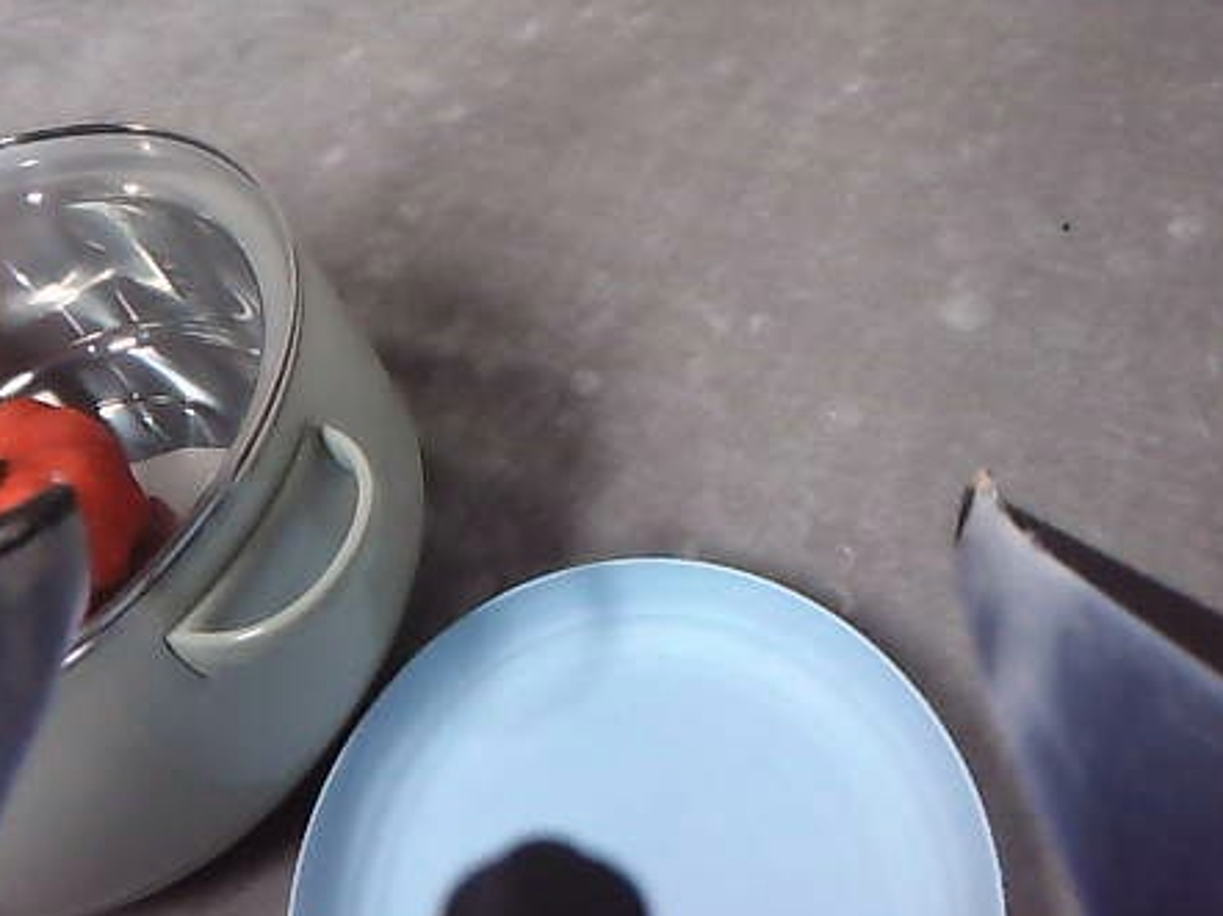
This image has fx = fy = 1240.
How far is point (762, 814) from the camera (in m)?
0.374
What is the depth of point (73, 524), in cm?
12.2
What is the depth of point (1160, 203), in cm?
48.0
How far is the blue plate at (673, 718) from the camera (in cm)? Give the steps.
Real size ≈ 18.5 cm
Opposite edges: (344, 752), (955, 752)
Size in pixels = 955 - 344 = 611 px
Depth = focal length * real size / size in pixels = 1240 * 18.5 / 611 = 37.5 cm
